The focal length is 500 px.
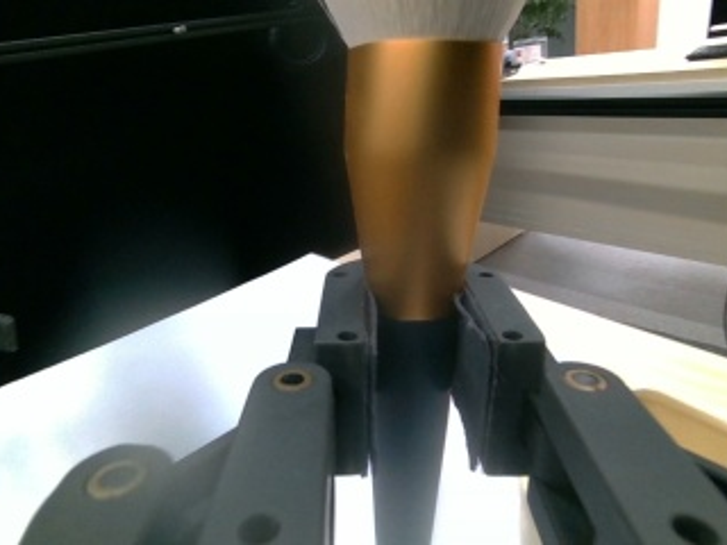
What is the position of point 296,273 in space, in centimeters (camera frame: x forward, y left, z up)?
(62.1, 8.4, -0.1)

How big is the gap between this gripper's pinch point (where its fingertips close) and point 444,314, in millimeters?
23

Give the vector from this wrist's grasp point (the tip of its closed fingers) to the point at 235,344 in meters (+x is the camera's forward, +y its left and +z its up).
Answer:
(0.378, 0.136, -0.065)

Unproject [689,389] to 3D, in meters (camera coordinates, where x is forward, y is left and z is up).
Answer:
(0.361, -0.240, -0.086)

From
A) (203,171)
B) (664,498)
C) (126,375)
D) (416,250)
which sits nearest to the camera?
(664,498)

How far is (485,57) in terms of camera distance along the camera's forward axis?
0.072m

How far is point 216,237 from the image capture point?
4.269 feet

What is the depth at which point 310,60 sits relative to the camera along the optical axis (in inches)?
55.39

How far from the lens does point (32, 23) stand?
1000mm

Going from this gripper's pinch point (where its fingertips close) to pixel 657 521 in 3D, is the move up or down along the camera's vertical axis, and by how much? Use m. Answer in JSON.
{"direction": "down", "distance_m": 0.018}

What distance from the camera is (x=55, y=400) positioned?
17.82 inches

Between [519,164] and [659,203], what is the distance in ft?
1.375

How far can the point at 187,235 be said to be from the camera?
49.16 inches

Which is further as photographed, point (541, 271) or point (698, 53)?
point (541, 271)

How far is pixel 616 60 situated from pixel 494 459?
1.723 m

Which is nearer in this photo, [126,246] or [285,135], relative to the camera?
[126,246]

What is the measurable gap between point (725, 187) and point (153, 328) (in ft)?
4.273

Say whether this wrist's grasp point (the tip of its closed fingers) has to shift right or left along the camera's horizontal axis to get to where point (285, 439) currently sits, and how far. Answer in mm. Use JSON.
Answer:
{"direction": "left", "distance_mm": 18}

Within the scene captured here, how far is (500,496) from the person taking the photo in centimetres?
28.7

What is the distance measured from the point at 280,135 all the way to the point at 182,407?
3.563 ft

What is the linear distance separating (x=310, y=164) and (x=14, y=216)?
0.741 meters

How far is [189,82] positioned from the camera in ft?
3.935

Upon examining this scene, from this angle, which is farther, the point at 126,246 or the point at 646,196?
the point at 646,196

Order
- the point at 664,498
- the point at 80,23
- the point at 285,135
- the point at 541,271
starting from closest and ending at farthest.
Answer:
the point at 664,498, the point at 80,23, the point at 285,135, the point at 541,271

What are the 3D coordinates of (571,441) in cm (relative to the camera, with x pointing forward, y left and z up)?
(6.0, -2.5, -2.1)

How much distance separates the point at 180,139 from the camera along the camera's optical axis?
119.9 centimetres

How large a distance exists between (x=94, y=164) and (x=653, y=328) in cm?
158.6
